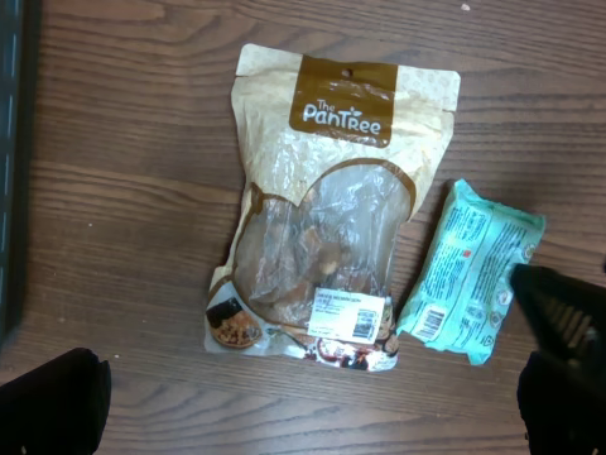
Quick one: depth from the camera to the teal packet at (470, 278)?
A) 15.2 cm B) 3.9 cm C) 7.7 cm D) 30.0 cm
D
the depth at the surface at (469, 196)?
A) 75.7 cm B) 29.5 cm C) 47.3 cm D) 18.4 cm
B
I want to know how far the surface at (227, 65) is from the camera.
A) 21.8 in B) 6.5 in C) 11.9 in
C
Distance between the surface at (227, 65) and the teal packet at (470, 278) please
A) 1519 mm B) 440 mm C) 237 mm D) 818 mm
C
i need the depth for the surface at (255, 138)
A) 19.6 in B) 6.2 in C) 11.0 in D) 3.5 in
C
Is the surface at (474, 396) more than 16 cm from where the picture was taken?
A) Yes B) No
A
